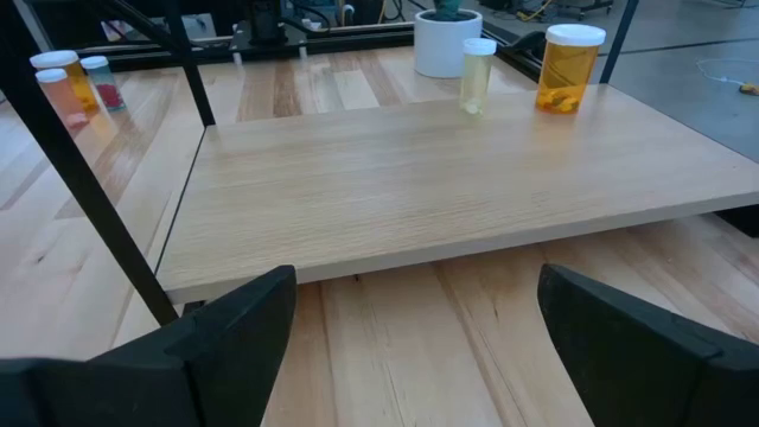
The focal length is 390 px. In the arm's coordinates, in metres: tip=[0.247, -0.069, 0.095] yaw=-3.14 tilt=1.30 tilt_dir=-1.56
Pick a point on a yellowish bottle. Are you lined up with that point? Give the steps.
Yellowish bottle: pixel (478, 46)
Going straight down, the gripper lands: below the picture
Offset right in the picture ≈ 0.069 m
Offset up in the picture ≈ 0.271 m
Picture right, in the arm's axes = (cos(yaw), sin(yaw)) = (cos(-3.14), sin(-3.14)) = (-1.000, -0.002)
Picture up, in the arm's axes = (-sin(yaw), cos(yaw)) = (0.002, -1.000)
Move = offset right × picture right + offset up × picture up = 0.069 × (-1.000, -0.002) + 0.271 × (0.002, -1.000) = (-0.068, -0.271) m
Target = tip + move = (0.247, -0.069) + (-0.068, -0.271) = (0.179, -0.340) m
Distance to move = √((-0.068)² + (-0.271)²) = 0.279 m
Lined up (within 0.02 m)? 0.279 ≥ 0.02, so no
